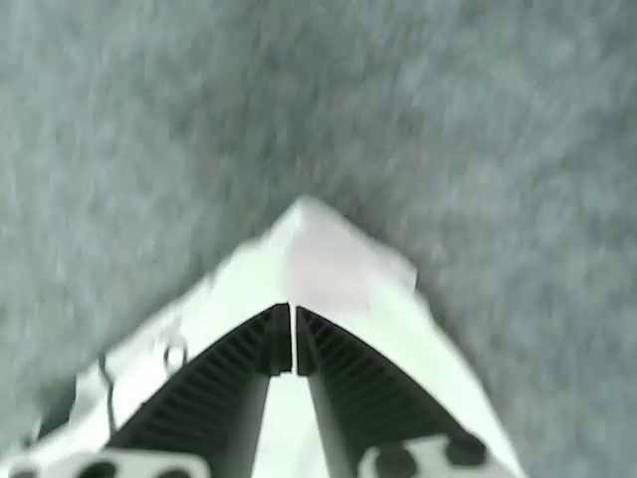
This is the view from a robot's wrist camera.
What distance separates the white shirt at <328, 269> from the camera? Its depth is about 0.169m.
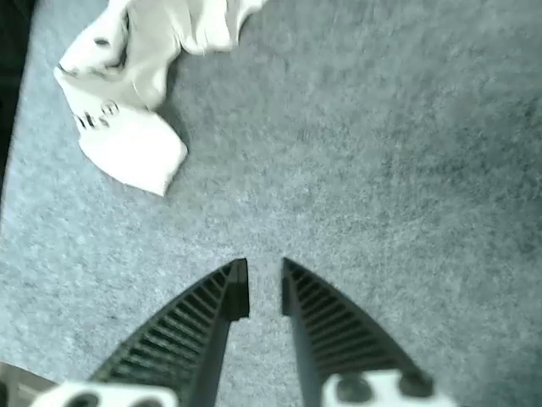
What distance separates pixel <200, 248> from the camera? Its depth is about 0.316m.
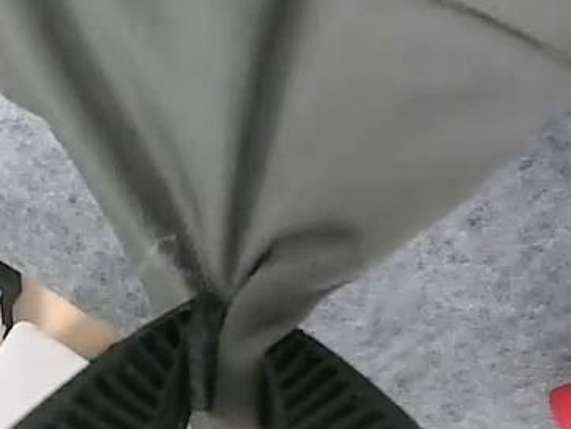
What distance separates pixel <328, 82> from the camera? Its depth is about 0.154m.
